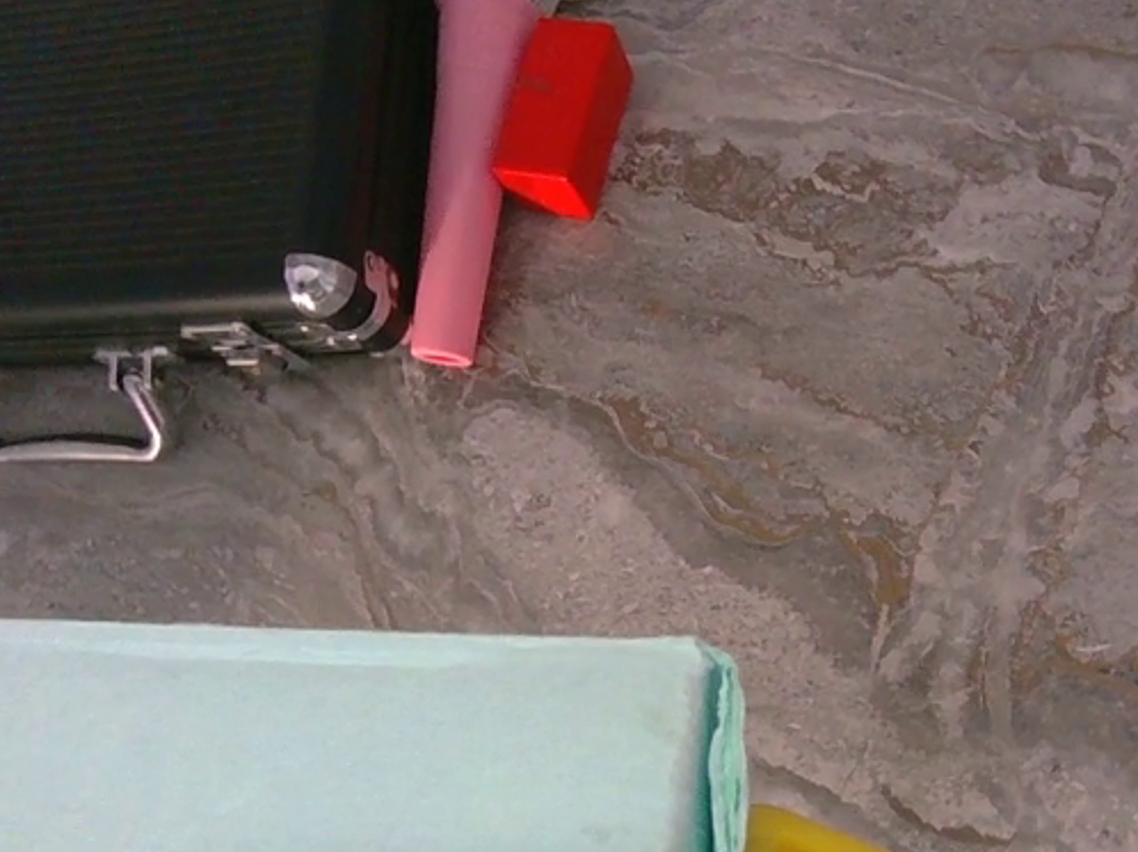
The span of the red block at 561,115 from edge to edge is 4.0 centimetres.
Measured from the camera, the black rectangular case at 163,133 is 29.6 centimetres away.
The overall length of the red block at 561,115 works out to 6.5 centimetres.
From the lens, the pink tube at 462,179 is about 31.2 centimetres away.
